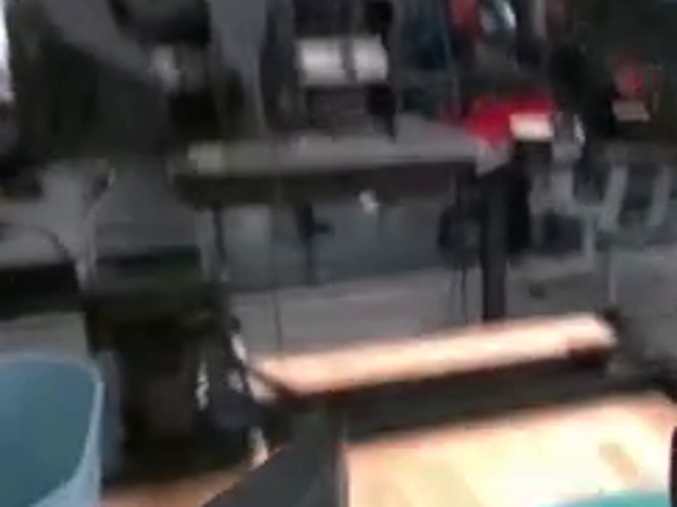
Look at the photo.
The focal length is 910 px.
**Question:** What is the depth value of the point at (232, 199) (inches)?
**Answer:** roughly 40.3 in

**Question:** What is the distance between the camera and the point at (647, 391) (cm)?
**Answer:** roughly 68.3 cm

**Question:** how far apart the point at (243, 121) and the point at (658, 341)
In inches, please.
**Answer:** roughly 117.4 in

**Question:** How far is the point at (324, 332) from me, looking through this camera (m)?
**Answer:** roughly 3.183 m

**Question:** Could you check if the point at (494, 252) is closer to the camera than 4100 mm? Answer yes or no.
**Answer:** yes

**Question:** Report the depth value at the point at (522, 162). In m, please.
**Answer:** roughly 2.369 m

